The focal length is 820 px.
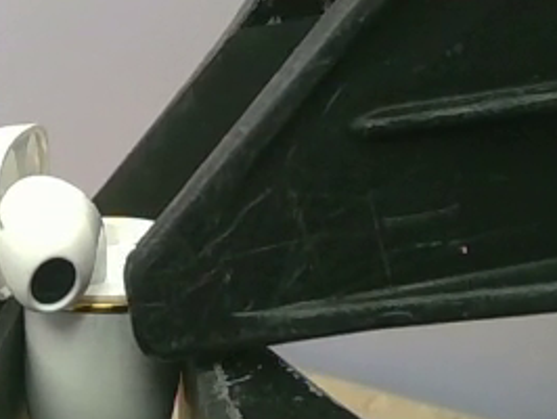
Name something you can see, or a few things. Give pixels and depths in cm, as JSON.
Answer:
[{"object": "white charging case", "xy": [95, 384], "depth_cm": 10.4}]

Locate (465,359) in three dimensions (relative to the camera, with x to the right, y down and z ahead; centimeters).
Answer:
(16.0, 13.0, 75.4)

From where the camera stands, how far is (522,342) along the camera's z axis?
2.397 feet

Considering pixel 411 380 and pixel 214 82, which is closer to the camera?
pixel 214 82

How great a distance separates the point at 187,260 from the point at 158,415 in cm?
2.7

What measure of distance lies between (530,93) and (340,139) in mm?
23

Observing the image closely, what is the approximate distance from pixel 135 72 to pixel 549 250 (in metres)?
0.707

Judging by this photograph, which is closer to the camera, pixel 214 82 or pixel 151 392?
pixel 151 392

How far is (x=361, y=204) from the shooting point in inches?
3.83

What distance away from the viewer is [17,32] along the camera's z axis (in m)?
0.808

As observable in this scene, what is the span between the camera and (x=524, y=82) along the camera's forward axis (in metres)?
0.099

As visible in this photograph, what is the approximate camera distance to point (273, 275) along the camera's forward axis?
9.6cm

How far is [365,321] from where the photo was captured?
9.6cm

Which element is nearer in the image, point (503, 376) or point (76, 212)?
point (76, 212)

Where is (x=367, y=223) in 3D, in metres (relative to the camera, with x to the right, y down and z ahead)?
(0.010, 0.001, 0.098)

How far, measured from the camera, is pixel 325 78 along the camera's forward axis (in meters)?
0.096

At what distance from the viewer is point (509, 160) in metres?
0.099

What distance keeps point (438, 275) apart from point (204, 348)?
2.9cm
